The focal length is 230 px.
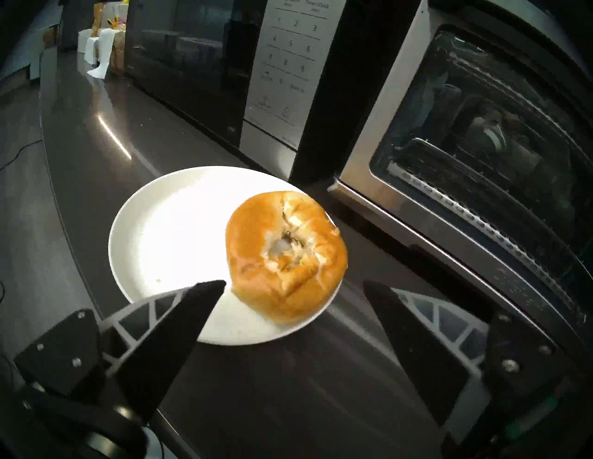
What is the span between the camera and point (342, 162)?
8.52 inches

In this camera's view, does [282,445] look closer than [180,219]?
Yes

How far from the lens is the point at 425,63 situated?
14.2cm

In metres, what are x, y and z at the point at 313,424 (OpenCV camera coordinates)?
(0.011, 0.117, 0.114)

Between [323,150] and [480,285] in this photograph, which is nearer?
[480,285]

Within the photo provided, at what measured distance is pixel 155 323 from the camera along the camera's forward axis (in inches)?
2.67

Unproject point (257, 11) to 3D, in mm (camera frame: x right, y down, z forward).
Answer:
(-36, -212, 190)

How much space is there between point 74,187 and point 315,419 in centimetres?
28.3

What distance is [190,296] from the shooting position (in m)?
0.086

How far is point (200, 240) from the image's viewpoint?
0.179 metres

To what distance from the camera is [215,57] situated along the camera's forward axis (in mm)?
249

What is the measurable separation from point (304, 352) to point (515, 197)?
0.195 meters

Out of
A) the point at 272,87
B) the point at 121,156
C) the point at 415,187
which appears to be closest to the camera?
the point at 415,187

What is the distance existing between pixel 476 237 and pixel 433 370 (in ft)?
0.506

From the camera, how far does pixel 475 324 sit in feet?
0.206

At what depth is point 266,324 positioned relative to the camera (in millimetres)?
139

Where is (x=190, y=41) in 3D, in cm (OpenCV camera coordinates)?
(-13.9, -24.7, 26.3)

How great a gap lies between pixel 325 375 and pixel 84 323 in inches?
5.35

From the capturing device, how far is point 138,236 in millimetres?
160

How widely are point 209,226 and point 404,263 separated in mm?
204

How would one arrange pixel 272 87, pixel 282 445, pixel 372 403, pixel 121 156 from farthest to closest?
pixel 121 156 > pixel 272 87 > pixel 372 403 > pixel 282 445

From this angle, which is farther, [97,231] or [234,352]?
[97,231]

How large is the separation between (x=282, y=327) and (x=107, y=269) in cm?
13.1
